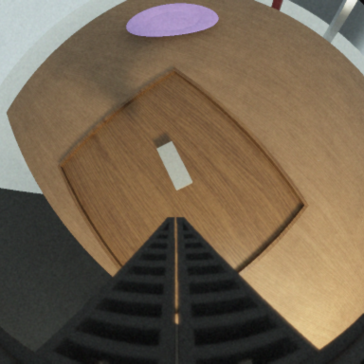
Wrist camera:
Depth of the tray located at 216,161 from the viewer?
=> About 21.3 centimetres.
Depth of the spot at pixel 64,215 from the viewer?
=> About 21.9 centimetres.
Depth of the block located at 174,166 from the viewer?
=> About 20.1 centimetres.
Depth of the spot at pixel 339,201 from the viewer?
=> About 19.3 centimetres.
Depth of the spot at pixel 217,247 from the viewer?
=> About 19.7 centimetres.
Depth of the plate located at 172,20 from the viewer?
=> About 27.4 centimetres.
